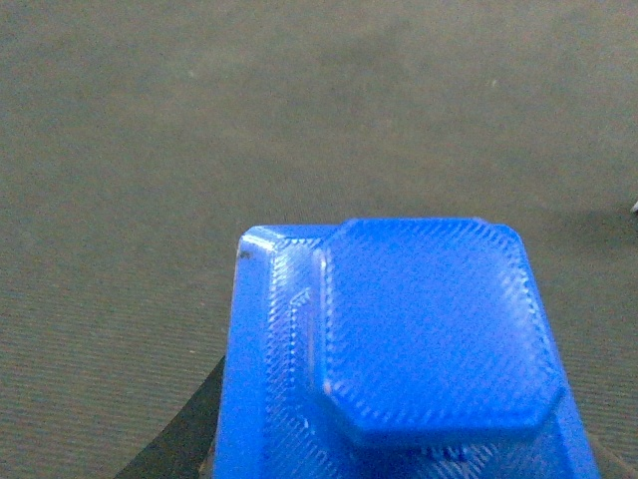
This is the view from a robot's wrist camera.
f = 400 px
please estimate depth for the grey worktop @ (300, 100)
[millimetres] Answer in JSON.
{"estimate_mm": 370}
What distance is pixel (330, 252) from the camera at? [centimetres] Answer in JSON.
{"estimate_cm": 6.1}
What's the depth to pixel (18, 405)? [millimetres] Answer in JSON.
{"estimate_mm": 185}
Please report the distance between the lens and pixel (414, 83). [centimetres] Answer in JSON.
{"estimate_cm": 39.6}
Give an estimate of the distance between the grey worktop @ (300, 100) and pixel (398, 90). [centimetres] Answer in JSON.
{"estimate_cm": 9.5}
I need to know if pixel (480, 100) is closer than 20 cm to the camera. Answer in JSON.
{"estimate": false}
